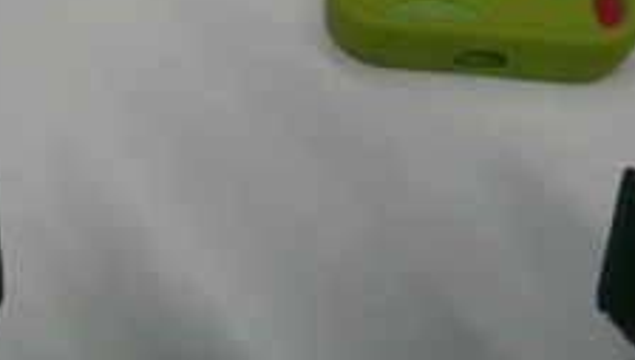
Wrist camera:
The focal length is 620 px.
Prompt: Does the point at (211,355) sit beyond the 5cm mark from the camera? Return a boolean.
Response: true

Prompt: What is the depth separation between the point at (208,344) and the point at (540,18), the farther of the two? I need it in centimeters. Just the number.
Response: 2.9

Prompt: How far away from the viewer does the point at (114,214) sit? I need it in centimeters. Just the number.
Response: 13.4

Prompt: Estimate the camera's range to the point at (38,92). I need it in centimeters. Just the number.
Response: 14.9

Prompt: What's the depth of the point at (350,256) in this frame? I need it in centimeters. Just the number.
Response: 13.2

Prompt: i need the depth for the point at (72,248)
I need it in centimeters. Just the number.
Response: 13.0

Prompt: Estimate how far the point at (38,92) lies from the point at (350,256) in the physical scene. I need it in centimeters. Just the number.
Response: 8.8

